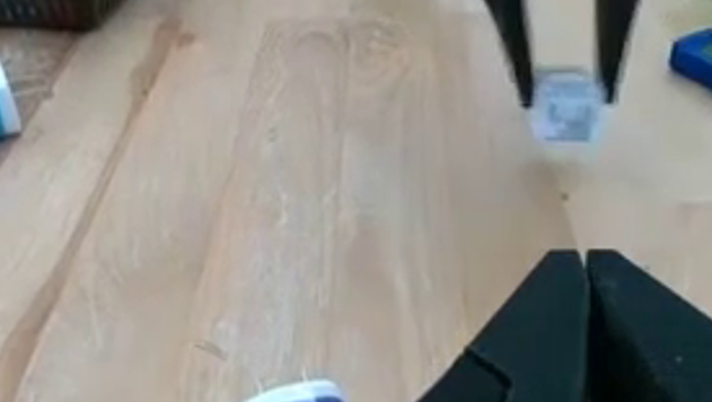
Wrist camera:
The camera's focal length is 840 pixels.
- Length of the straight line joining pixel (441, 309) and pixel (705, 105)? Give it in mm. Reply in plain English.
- ~201 millimeters
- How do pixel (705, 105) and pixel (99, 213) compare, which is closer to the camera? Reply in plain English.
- Looks like pixel (99, 213).
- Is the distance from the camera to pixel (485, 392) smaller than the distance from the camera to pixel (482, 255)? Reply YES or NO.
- YES
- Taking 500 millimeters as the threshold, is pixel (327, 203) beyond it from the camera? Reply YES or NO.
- NO
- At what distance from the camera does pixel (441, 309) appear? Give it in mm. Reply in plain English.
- Its depth is about 301 millimeters.
